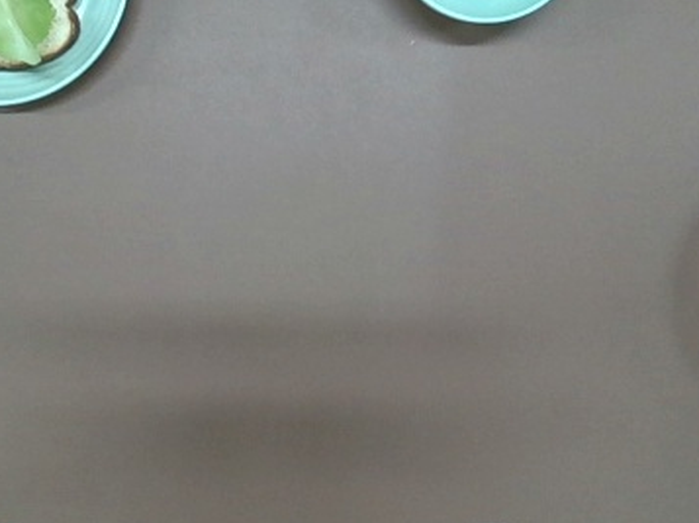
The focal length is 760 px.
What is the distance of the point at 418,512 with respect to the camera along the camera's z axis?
1.974 ft

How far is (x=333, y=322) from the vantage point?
1.896 feet

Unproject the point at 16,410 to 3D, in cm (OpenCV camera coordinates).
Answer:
(-25.8, 11.6, 57.1)

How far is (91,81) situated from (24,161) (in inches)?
3.07

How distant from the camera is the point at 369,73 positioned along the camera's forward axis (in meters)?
0.558

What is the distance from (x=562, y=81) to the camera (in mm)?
568

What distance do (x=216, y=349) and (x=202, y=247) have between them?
79 mm

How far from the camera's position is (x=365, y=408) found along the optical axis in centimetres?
58.8

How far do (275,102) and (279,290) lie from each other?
0.140m

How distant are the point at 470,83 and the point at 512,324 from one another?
7.22 inches

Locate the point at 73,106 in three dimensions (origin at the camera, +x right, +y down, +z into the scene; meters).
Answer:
(-0.204, -0.114, 0.546)

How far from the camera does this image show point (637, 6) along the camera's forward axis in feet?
1.855

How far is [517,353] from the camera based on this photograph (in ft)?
1.940

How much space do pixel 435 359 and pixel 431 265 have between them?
73mm

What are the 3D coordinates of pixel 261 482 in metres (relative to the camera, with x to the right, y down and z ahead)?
(-0.069, 0.173, 0.590)

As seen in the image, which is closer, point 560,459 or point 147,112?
point 147,112

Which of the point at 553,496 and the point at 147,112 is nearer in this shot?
the point at 147,112

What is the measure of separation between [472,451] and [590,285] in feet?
0.513

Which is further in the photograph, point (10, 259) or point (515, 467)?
point (515, 467)

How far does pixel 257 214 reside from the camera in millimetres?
564

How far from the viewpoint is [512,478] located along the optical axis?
0.603 m
